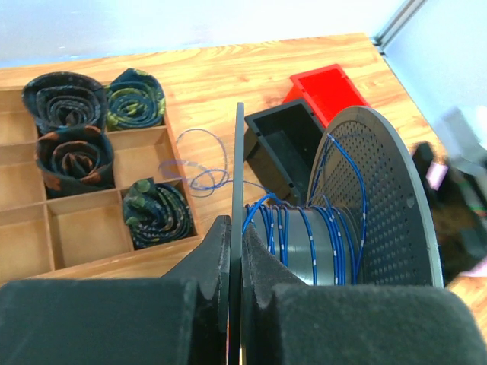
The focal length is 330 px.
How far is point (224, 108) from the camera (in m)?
0.583
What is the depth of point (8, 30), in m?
0.447
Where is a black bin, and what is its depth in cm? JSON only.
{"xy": [284, 132], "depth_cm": 59.5}
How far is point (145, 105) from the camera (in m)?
0.491
